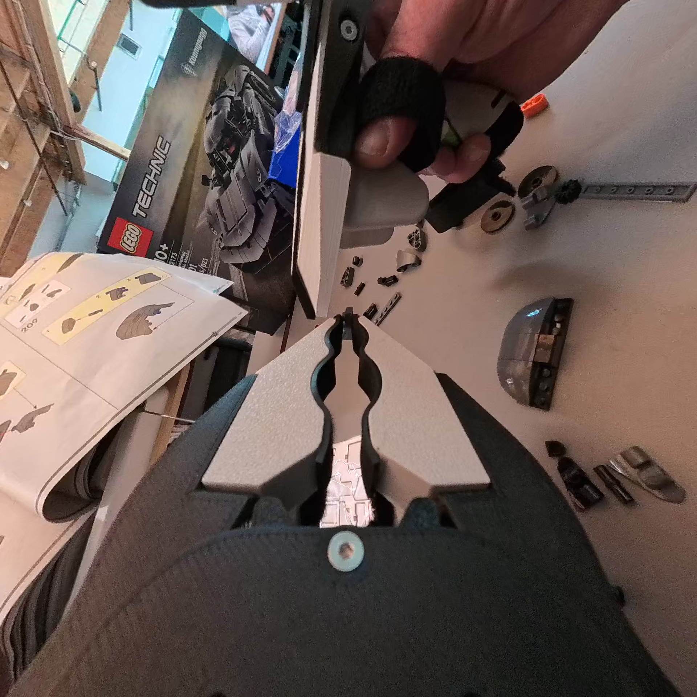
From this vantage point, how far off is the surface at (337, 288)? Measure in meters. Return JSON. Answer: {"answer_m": 0.391}
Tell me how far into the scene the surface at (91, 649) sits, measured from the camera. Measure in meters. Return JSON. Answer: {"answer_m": 0.040}
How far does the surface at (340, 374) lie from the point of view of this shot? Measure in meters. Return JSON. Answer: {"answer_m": 0.333}
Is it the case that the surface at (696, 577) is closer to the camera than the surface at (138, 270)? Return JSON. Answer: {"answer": true}
